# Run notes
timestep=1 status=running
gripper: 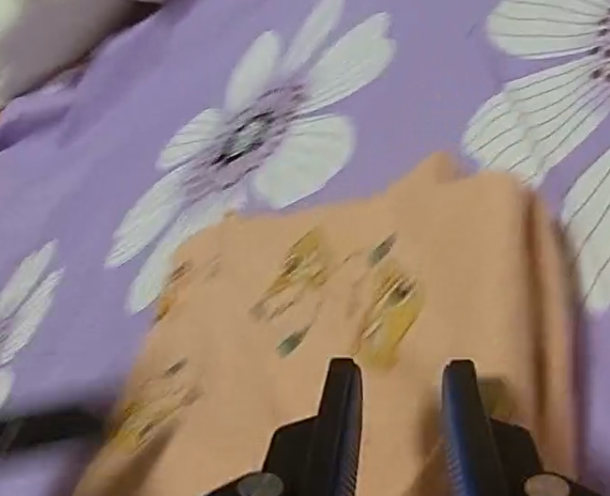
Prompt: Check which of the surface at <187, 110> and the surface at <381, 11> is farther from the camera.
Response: the surface at <187, 110>

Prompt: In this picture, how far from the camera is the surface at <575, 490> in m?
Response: approx. 0.071 meters

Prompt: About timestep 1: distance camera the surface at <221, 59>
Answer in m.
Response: approx. 0.506 meters

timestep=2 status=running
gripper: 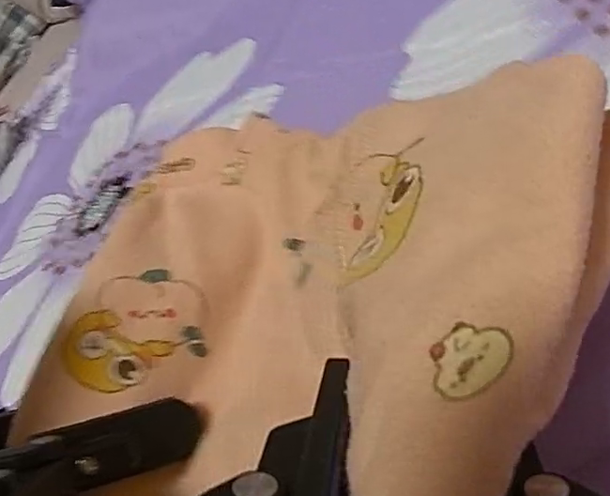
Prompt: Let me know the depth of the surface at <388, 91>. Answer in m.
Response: approx. 0.248 meters

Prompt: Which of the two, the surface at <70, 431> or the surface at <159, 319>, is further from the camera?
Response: the surface at <159, 319>

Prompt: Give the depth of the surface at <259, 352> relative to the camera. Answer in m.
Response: approx. 0.168 meters

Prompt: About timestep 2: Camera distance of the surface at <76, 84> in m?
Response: approx. 0.481 meters

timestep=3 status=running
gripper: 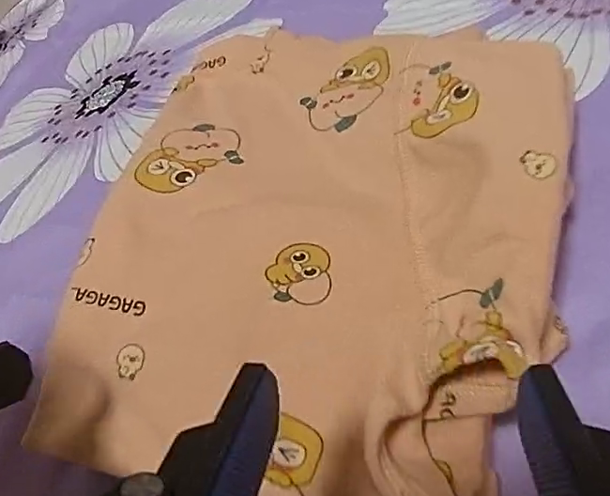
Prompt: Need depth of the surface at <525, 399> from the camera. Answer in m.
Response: approx. 0.103 meters

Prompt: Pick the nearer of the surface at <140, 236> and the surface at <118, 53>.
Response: the surface at <140, 236>

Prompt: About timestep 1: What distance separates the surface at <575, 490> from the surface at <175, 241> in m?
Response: approx. 0.330 meters

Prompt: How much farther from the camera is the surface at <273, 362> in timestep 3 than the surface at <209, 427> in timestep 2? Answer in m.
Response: 0.029 meters

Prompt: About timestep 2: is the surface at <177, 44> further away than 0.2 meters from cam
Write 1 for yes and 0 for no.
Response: 1

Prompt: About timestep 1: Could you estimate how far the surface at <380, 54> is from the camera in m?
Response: approx. 0.360 meters

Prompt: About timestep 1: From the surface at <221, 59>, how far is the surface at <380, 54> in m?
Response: approx. 0.198 meters

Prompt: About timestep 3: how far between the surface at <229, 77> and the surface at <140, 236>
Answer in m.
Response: approx. 0.113 meters

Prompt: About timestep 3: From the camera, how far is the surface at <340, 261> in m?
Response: approx. 0.208 meters

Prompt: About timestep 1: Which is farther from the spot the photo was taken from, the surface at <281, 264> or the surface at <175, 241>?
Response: the surface at <175, 241>

